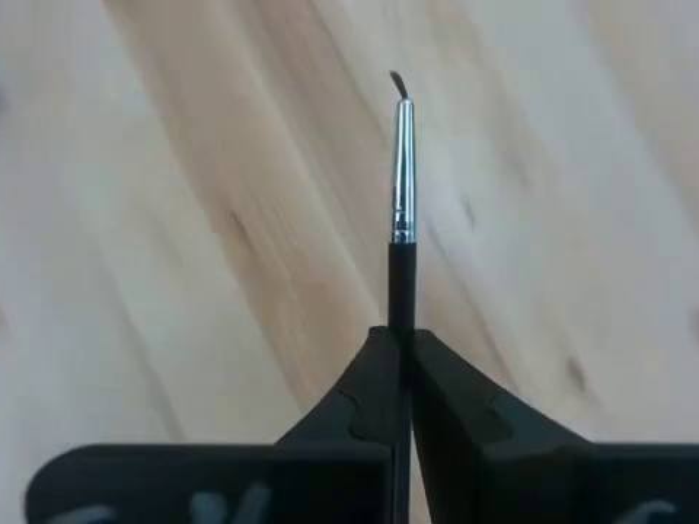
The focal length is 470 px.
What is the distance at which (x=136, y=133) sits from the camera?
184 millimetres

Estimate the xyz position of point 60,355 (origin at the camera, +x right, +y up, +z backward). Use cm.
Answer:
(-10.8, -3.5, -17.6)

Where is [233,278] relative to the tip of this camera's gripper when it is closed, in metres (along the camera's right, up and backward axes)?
(-0.056, 0.013, -0.071)

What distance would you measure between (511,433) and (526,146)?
0.151m

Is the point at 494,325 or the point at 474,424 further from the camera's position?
the point at 494,325

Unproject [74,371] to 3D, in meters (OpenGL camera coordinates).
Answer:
(-0.102, -0.041, -0.176)

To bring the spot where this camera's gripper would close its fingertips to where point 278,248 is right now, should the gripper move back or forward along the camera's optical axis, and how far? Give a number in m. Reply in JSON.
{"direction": "forward", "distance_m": 0.072}

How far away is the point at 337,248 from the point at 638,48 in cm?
14.9

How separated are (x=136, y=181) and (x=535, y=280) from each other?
0.520 feet

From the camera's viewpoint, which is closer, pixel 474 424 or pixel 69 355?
pixel 474 424

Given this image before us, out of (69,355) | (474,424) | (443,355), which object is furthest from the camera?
(69,355)

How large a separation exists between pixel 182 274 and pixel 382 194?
0.082 metres

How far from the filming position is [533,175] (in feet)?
0.608

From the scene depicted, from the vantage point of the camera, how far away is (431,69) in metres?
0.188

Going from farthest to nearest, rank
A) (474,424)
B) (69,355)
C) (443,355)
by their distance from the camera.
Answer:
(69,355)
(443,355)
(474,424)

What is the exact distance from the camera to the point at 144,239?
0.593 ft

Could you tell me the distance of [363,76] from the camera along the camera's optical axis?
7.39 inches

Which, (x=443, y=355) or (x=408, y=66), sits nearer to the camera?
(x=443, y=355)

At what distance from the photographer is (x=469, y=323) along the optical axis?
7.06 inches

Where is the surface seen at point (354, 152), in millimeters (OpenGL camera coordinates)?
(2, 43, -185)

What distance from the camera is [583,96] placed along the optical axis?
18.9 centimetres

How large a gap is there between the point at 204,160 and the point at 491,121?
0.114 metres

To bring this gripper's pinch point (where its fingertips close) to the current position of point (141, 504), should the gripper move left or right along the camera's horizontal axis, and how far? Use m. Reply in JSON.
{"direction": "left", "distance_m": 0.029}

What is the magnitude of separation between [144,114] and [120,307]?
75 millimetres

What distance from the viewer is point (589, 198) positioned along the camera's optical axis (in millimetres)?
185

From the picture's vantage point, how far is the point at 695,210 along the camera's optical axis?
0.185 meters

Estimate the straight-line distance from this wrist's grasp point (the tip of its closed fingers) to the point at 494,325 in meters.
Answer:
0.083
